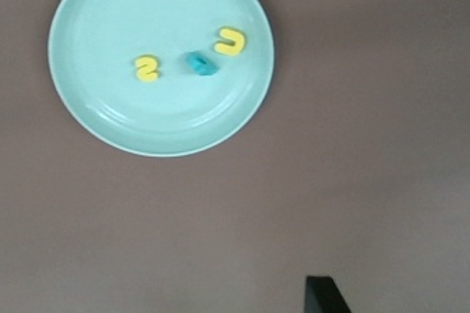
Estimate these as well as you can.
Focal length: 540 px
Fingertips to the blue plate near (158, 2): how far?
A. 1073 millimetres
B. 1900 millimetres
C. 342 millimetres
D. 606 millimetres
C
